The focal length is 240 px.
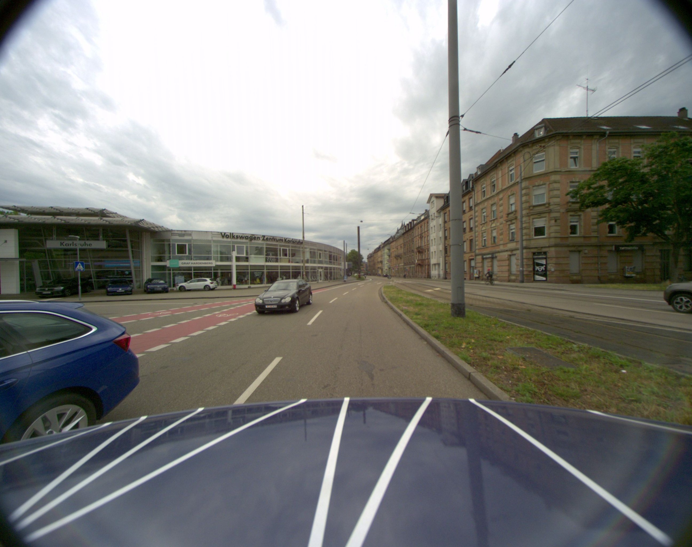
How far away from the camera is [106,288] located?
80.0 feet

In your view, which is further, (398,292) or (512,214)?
(512,214)

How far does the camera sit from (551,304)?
11.8 meters

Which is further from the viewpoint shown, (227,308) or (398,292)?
(398,292)

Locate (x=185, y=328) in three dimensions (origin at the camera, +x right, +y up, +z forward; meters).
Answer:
(-5.67, -1.82, 8.53)

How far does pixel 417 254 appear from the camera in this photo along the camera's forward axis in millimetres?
67752

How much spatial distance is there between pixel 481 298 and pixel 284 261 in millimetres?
28339

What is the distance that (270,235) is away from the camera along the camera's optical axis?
1370 inches

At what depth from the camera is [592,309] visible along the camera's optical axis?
1009 centimetres

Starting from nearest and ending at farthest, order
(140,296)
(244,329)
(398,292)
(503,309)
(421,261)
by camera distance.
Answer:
(244,329)
(503,309)
(398,292)
(140,296)
(421,261)

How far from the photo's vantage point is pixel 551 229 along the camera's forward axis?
25319mm

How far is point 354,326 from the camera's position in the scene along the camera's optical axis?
771 centimetres

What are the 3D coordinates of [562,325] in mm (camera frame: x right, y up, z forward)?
(6317, -1451, 7127)

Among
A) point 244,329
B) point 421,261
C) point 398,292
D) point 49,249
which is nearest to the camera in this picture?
point 244,329

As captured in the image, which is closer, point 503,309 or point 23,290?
point 503,309

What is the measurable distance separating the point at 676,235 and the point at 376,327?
30.0 meters

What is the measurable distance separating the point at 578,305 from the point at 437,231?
42366 mm

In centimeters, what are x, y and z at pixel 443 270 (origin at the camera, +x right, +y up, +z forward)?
(1980, 113, 4986)

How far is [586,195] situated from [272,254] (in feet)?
114

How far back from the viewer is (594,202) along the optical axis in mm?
21157

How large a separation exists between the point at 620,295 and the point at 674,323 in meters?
10.6

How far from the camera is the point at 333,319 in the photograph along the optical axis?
9209mm

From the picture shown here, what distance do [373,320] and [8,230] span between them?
36.2 metres
